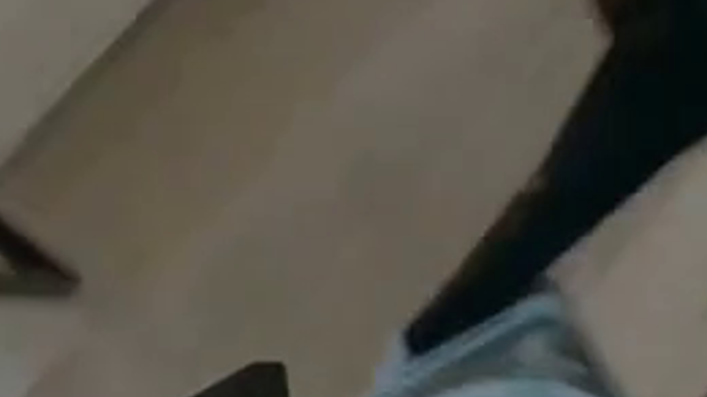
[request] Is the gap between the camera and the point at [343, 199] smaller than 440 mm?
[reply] yes
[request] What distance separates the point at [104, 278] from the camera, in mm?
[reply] approx. 340 mm
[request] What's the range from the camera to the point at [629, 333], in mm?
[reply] approx. 353 mm
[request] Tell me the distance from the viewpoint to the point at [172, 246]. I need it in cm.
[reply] approx. 34.4 cm
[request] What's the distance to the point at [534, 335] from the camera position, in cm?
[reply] approx. 13.2 cm
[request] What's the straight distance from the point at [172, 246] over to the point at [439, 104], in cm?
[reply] approx. 11.8 cm
